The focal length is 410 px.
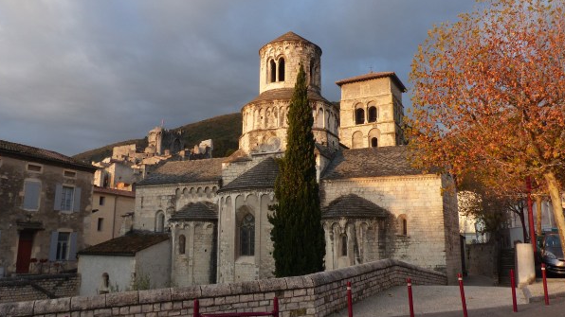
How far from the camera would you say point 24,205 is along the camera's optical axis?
25372 mm

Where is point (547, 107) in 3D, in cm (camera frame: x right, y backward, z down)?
(823, -1286, -159)

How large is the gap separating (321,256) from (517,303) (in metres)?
8.02

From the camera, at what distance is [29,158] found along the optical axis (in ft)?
85.0

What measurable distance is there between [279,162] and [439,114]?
24.1 ft

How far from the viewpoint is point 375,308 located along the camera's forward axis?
10.6 metres

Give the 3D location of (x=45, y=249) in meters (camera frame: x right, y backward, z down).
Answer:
(-15.23, -26.45, 5.86)

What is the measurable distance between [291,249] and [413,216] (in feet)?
25.2

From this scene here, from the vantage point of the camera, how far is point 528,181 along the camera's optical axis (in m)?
15.4

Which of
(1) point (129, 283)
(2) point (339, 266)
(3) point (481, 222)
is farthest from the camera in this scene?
(3) point (481, 222)

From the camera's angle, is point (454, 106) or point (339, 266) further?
point (339, 266)

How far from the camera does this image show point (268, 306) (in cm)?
880

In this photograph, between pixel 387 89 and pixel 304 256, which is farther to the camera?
pixel 387 89

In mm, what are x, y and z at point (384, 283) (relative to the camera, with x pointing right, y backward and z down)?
(3326, -13480, 4084)

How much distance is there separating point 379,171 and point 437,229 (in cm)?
418

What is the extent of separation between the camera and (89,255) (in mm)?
26299

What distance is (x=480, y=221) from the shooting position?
3947cm

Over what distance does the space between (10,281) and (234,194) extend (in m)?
13.4

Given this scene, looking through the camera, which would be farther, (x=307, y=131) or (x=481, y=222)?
(x=481, y=222)

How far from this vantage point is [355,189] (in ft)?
74.7

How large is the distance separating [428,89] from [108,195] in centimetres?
3274

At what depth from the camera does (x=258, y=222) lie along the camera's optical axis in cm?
2169

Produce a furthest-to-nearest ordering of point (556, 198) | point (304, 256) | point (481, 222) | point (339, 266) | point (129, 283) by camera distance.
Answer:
point (481, 222)
point (129, 283)
point (339, 266)
point (304, 256)
point (556, 198)
